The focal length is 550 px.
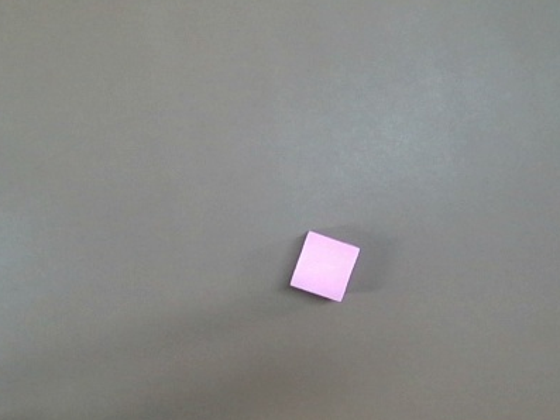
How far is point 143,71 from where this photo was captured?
0.660 m

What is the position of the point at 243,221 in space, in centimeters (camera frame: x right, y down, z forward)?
(-4.3, 1.5, 65.2)

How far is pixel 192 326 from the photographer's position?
65.6 centimetres

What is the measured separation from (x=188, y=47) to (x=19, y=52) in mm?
202

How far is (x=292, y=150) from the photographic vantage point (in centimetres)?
64.8

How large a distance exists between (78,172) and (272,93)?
0.250 metres

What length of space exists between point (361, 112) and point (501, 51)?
17.3 cm

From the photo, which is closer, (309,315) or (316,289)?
(316,289)

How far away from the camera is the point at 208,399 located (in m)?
0.654

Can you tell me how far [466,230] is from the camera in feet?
2.081

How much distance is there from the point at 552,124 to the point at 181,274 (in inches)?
18.44

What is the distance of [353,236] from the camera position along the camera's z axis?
0.643m

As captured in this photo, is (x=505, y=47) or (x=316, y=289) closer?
(x=316, y=289)

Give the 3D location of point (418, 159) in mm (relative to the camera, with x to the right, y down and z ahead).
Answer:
(161, -58, 638)

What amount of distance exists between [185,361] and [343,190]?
281 millimetres

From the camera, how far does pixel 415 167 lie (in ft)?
2.095

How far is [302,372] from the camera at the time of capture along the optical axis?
0.647 m

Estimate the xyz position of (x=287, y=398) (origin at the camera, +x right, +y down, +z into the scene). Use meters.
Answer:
(0.009, 0.230, 0.648)

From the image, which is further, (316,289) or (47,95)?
(47,95)

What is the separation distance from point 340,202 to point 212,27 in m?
0.251

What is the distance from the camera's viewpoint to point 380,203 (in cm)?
64.1
